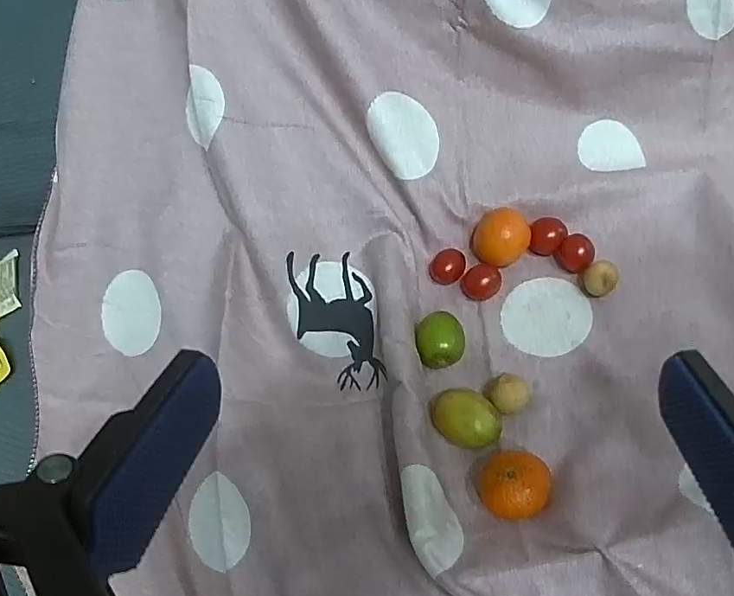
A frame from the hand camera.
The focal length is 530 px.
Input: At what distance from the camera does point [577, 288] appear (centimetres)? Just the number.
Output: 38.4
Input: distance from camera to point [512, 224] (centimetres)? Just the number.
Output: 39.0
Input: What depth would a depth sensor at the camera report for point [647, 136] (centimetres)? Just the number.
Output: 43.6
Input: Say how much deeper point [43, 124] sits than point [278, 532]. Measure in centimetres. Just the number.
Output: 13.6
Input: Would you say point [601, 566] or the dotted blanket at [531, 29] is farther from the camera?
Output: dotted blanket at [531, 29]
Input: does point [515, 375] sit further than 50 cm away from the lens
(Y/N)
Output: N.
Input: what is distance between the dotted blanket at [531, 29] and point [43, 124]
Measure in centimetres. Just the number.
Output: 47.3
